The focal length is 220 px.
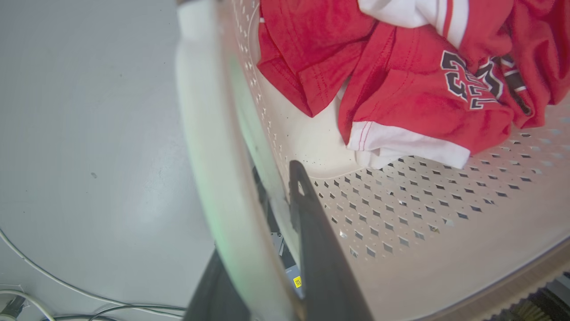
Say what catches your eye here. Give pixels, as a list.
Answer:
- white side handle (196, 111)

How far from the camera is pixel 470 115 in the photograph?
0.659 feet
